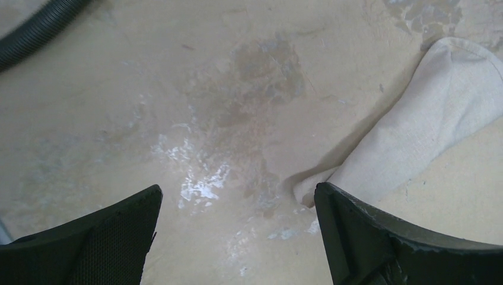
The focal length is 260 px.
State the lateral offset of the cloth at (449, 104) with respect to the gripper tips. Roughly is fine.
0.23m to the right.
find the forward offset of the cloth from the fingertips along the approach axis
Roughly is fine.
0.15m.
